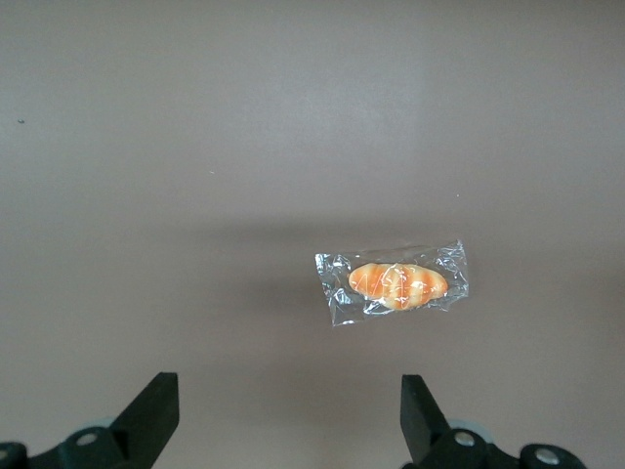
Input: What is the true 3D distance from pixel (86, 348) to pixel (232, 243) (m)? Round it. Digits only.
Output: 0.28
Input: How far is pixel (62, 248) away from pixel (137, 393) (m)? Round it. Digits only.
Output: 0.24
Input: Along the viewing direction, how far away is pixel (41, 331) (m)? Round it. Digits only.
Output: 0.57
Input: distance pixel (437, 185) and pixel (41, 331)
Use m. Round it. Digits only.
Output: 0.62
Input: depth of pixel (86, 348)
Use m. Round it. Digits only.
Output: 0.57
